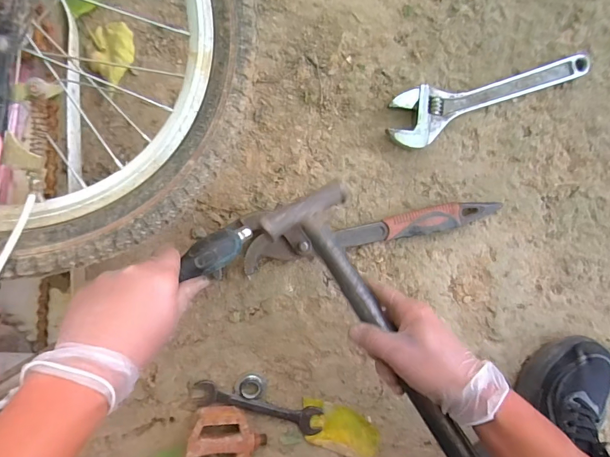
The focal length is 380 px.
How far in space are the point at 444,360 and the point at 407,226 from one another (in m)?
0.186

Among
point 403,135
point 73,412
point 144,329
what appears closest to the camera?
point 73,412

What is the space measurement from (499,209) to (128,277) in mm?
438

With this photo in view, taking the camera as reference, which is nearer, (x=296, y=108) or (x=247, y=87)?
(x=247, y=87)

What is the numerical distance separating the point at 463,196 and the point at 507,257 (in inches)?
4.07

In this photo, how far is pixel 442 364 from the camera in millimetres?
315

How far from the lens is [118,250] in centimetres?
31.2

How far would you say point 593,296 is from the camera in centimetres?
50.8

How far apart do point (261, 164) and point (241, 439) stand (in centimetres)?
32.7

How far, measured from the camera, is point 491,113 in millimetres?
486

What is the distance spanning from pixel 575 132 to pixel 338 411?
48.5cm

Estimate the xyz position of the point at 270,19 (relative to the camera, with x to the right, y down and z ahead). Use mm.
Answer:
(-42, -253, 463)

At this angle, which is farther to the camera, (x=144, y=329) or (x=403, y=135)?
(x=403, y=135)

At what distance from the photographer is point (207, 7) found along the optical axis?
12.05 inches

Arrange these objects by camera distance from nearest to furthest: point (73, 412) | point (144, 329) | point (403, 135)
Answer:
point (73, 412), point (144, 329), point (403, 135)

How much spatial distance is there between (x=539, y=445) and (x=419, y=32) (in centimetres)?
46.2

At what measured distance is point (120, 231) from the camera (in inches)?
12.09

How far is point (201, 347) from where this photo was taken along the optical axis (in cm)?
45.9

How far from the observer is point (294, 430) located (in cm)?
47.5

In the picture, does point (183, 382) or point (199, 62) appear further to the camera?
point (183, 382)

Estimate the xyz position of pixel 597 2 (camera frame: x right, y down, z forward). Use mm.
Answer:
(395, -305, 499)

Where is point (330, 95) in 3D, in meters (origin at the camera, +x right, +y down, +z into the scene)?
(0.032, -0.165, 0.472)

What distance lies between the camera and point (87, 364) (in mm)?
267
